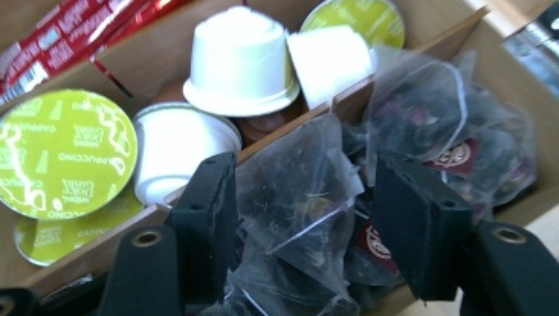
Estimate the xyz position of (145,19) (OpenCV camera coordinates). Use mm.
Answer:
(-59, -61, 143)

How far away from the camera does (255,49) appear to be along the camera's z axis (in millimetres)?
130

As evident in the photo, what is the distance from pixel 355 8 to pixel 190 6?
0.072 m

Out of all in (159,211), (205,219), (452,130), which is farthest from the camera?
(452,130)

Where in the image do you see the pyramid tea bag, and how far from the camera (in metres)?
[290, 191], 0.114 metres

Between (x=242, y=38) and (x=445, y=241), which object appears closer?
(x=445, y=241)

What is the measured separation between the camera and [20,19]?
16.9 cm

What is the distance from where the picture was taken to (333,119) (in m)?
0.115

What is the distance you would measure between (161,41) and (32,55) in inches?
2.98

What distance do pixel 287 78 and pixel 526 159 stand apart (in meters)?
0.100

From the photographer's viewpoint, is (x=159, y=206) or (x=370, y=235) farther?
(x=370, y=235)

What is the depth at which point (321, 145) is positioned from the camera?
0.115 metres

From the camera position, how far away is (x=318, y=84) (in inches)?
5.18

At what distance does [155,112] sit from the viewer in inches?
5.49

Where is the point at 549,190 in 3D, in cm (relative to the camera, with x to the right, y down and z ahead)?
(10.1, 1.2, 12.4)

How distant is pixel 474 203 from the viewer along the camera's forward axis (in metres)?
0.123

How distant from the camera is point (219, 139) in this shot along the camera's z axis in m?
0.143

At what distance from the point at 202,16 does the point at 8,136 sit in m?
0.089
